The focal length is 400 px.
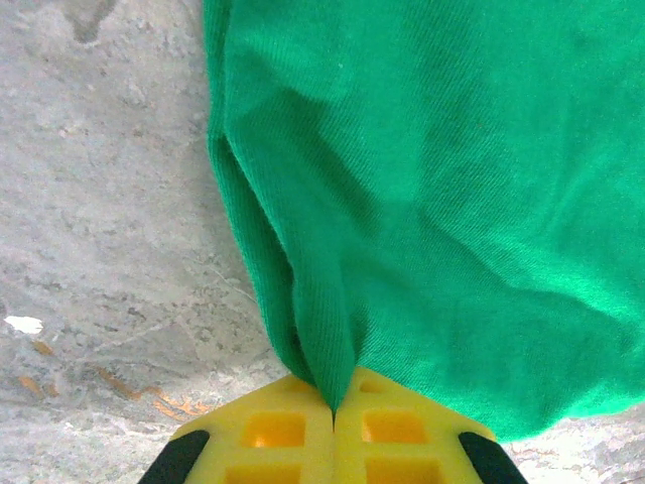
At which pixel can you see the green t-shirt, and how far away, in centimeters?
(423,182), 9.5 centimeters

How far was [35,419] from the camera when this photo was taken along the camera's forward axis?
87mm

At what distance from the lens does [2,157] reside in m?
0.069

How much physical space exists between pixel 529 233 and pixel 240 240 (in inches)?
3.04

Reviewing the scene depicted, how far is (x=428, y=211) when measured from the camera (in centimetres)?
9.8

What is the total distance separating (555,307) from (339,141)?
0.303 feet

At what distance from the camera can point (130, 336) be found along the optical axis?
88 mm

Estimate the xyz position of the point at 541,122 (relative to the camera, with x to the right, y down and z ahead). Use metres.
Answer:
(0.054, -0.030, 0.099)

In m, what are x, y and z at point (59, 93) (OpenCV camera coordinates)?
(-0.047, -0.026, 0.069)

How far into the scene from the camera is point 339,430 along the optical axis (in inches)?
2.50

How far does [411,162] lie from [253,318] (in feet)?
0.176

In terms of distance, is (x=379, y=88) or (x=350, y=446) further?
(x=379, y=88)

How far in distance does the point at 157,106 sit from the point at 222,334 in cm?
5.3

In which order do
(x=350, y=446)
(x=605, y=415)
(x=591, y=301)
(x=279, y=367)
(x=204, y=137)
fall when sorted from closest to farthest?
(x=350, y=446) < (x=204, y=137) < (x=279, y=367) < (x=591, y=301) < (x=605, y=415)

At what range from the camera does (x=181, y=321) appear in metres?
0.092

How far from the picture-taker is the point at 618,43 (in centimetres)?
10.3

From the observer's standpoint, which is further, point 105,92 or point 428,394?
point 428,394

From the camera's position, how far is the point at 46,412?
0.087m
